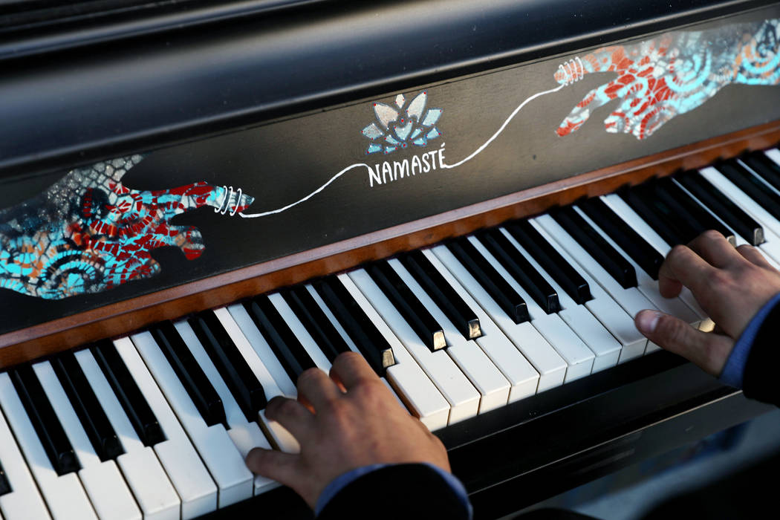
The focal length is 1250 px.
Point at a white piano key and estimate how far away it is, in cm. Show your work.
Position in the image: (197, 427)
Edges: (138, 333), (244, 499)
Size in pixels = sqrt((244 - 138)^2 + (499 - 333)^2) = 197 px
Actual size: about 13.0 cm
Distance = focal length * actual size / size in pixels = 1250 * 13.0 / 197 = 82.5 cm
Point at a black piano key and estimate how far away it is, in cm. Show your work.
Position in the image: (44, 420)
Edges: (18, 367), (70, 472)
Size in pixels = sqrt((70 - 18)^2 + (472 - 367)^2) = 117 px
Actual size: about 7.8 cm
Distance = focal length * actual size / size in pixels = 1250 * 7.8 / 117 = 83.3 cm
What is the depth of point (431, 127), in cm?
91.8
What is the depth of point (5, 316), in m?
0.83
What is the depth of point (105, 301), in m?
0.86
